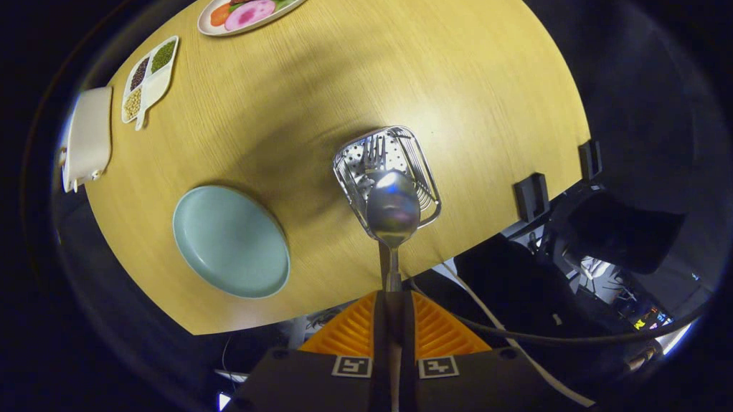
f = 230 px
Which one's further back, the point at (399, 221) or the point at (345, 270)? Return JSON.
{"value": "point at (345, 270)"}

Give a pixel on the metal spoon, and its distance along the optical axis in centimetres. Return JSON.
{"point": [393, 208], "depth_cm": 15.2}

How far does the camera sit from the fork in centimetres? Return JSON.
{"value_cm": 27.4}

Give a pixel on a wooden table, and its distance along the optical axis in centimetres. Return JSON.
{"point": [379, 66], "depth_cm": 24.5}

